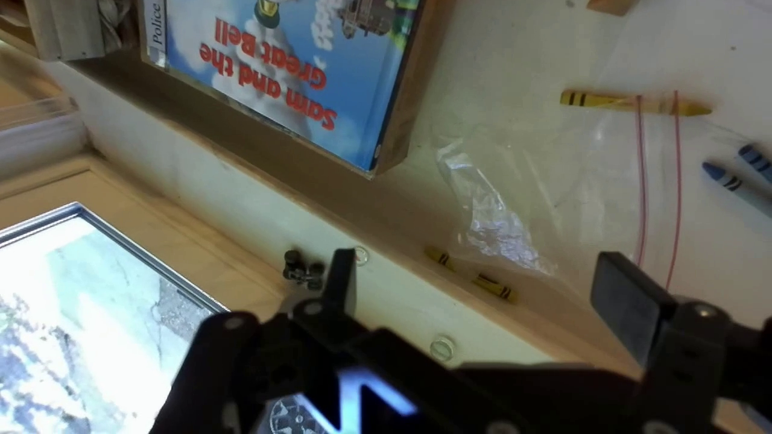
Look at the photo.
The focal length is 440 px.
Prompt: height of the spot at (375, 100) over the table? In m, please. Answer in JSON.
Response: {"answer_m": 0.064}

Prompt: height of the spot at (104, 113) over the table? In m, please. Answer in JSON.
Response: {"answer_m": 0.074}

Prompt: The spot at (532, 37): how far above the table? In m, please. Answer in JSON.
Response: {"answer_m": 0.000}

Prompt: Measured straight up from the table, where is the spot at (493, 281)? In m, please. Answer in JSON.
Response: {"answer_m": 0.000}

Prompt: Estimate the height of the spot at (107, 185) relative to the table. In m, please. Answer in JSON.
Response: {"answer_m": 0.097}

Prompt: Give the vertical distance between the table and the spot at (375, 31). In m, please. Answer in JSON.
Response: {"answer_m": 0.063}

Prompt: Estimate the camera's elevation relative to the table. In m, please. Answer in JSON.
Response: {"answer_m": 0.323}

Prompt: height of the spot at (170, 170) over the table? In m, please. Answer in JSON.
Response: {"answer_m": 0.072}

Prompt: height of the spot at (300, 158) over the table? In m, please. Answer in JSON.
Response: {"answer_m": 0.016}

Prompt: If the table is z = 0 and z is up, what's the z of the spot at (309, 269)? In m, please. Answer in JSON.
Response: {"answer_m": 0.080}

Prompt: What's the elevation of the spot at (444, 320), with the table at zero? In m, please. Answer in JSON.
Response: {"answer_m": 0.071}

